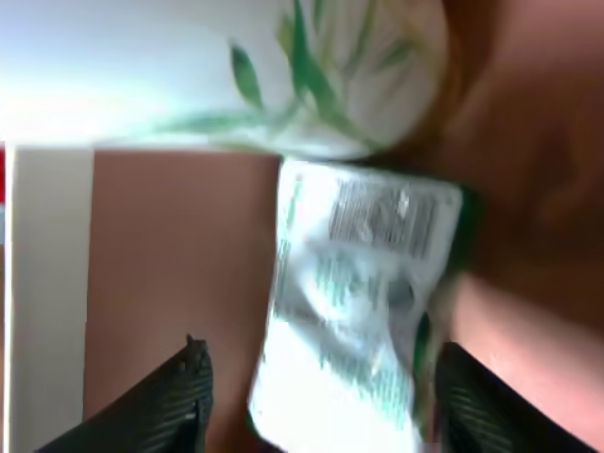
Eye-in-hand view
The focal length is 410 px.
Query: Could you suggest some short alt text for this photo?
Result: Blurry close-up of a small white and green packet on a brown surface, between two dark gripper fingertips.
Query: Find out if the spot at (571,136) is farther than 4 centimetres from the camera
Result: Yep.
Query: what is the distance from camera to the spot at (404,320) minus the distance to the spot at (127,404)
(in centimeters)
Result: Depth difference is 3.6 centimetres.
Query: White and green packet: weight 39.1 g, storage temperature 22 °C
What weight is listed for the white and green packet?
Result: The listed weight is 39.1 g.
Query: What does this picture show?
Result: It shows a blurry close-up of a shiny white and green packet on a brown surface, with a white item bearing a green leaf pattern above it and two dark gripper tips at the bottom.
Query: At what distance from the camera does the white packet @ (354,290) appear? (in centimeters)
Result: Roughly 11.1 centimetres.
